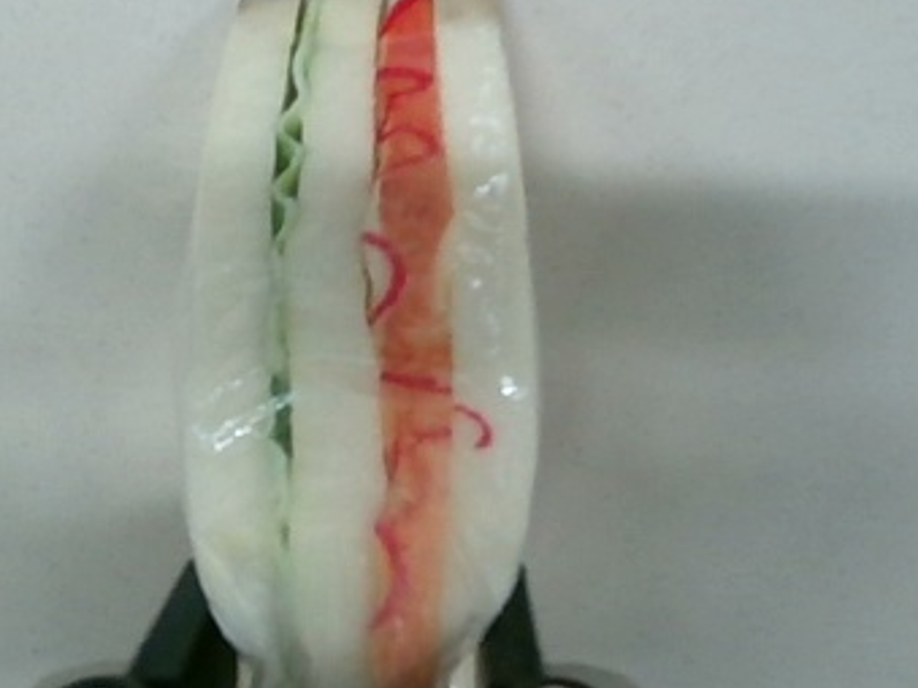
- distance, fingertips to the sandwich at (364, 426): 4.5 cm
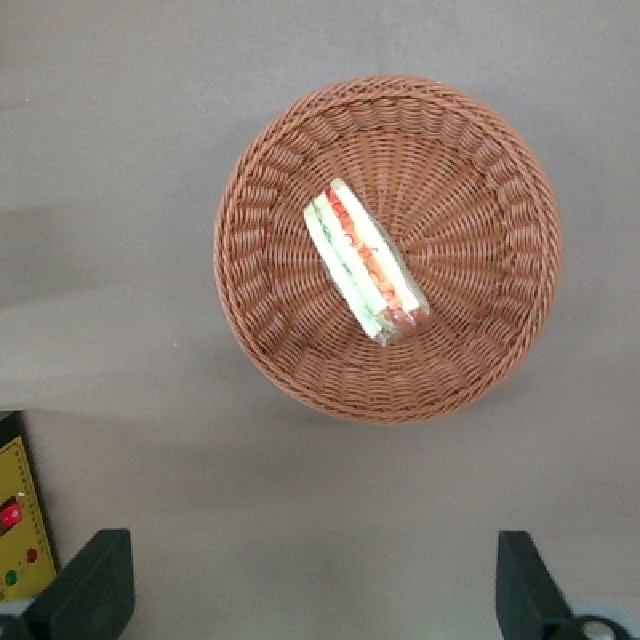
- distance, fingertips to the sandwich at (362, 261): 34.0 cm
